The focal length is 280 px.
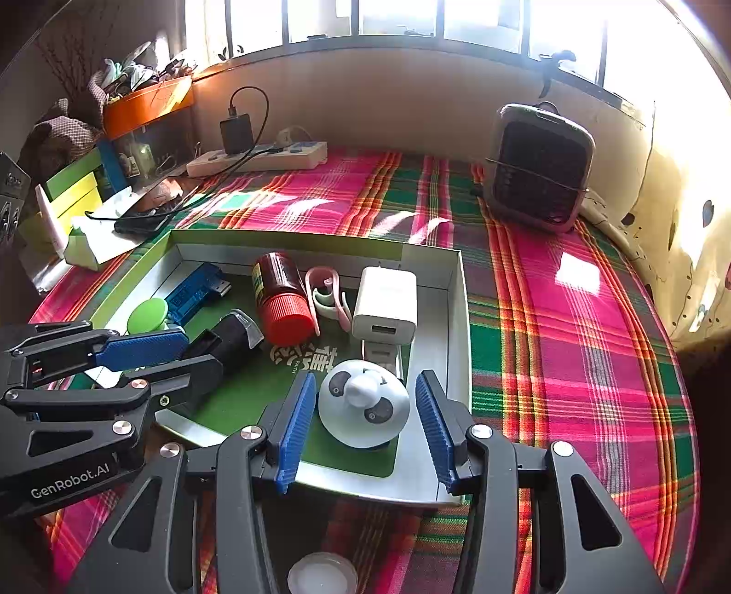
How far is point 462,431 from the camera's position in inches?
2.99

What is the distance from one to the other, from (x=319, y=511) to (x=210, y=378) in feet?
0.271

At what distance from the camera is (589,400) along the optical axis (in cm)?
13.3

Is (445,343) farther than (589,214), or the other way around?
(589,214)

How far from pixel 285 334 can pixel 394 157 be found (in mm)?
383

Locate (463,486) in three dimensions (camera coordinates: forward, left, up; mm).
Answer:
(62, -27, -52)

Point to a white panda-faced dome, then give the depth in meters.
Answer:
(365, 412), 0.118 meters

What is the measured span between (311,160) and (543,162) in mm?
308

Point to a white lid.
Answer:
(324, 576)

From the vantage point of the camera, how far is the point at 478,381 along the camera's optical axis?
0.492 ft

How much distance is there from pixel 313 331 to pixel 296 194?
0.219 metres

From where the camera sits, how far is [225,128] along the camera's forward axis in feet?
1.209

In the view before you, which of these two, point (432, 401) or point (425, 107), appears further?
point (425, 107)

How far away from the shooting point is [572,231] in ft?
0.940

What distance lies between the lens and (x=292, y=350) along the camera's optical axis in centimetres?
16.3

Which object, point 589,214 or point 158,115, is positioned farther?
point 158,115

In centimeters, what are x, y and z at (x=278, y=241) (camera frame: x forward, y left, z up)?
(19.7, 6.3, 4.1)

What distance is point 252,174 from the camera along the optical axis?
0.385m

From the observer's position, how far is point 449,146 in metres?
0.418
